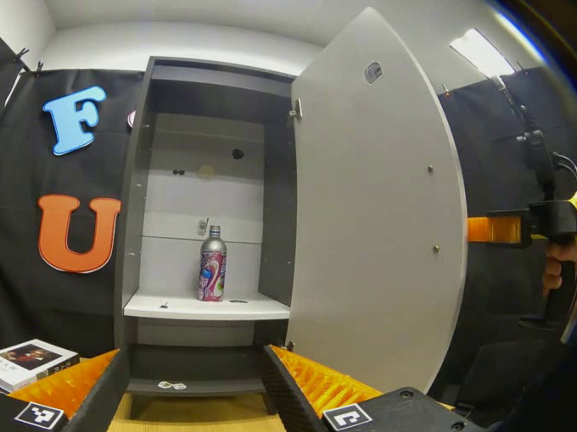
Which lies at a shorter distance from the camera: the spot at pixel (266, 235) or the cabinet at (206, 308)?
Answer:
The cabinet at (206, 308) is nearer.
